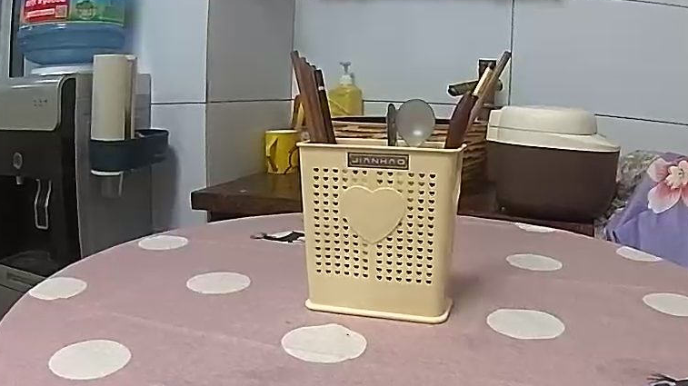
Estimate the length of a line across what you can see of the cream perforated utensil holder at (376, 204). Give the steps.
Real size ≈ 13.5 cm
Opposite edges: (304, 229), (452, 235)
Size in pixels = √((452 - 304)² + (235 - 229)²) = 148 px
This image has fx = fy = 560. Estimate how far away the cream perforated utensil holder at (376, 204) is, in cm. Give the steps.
Depth = focal length · real size / size in pixels = 560 · 13.5 / 148 = 51.1 cm
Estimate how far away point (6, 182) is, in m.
1.011
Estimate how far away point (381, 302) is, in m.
0.510
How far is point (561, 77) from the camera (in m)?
1.328
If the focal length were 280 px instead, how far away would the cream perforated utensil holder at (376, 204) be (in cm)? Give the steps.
Depth = focal length · real size / size in pixels = 280 · 13.5 / 148 = 25.5 cm
